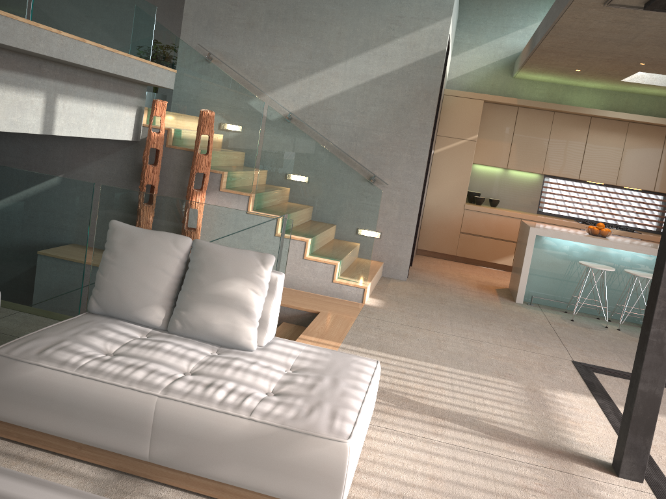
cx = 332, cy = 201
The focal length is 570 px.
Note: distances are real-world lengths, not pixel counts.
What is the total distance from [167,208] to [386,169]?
3.61 meters

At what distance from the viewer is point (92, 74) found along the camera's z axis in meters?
4.98

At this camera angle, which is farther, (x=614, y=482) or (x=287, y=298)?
(x=287, y=298)

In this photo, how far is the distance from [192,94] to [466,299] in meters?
3.70

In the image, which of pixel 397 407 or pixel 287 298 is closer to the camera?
pixel 397 407

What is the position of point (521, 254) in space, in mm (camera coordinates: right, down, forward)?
(2257, 637, 6889)

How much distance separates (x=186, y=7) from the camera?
723 cm

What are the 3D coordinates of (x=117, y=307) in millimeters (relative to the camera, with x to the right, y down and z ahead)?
(-1119, 549, 2984)

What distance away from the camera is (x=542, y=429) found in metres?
3.43

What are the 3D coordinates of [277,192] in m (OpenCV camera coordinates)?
(-0.56, -0.09, 5.77)

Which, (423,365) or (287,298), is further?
(287,298)

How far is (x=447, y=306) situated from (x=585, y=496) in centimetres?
326

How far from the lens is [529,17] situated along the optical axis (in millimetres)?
8936

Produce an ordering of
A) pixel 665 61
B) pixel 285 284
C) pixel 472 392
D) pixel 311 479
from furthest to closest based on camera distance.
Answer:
pixel 665 61, pixel 285 284, pixel 472 392, pixel 311 479

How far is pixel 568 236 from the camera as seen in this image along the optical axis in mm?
6513

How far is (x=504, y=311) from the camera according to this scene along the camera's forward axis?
616 centimetres

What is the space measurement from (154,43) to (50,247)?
2806 millimetres

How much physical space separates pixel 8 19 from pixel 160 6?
6.98 metres

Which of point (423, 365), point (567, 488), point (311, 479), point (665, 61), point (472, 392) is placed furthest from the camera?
point (665, 61)

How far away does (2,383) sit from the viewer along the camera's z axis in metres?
2.40

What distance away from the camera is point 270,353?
2.89 meters

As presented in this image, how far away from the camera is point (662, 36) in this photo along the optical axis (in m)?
5.38

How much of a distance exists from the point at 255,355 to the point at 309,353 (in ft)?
0.96
